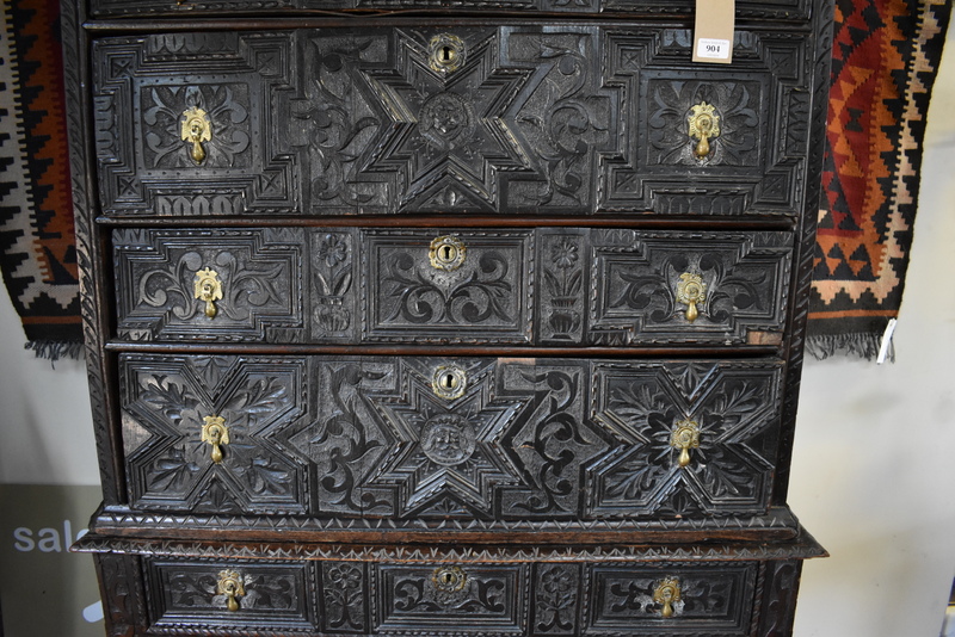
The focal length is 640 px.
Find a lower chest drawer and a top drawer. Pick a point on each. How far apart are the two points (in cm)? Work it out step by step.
Lower chest drawer: pixel (449, 440), depth ≈ 88.3 cm
Top drawer: pixel (451, 119), depth ≈ 82.6 cm
Gap across the image ≈ 42.3 cm
Depth gap = 88.3 − 82.6 = 5.7 cm
Distance = √(gap across the image² + depth gap²) = √(42.3² + 5.7²) = 42.7 cm
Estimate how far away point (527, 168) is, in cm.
83.2
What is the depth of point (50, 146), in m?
1.154
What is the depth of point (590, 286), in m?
0.848
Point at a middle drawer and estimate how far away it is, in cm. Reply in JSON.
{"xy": [451, 285], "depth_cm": 85.2}
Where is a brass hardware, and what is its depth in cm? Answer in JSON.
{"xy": [196, 131], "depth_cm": 83.0}
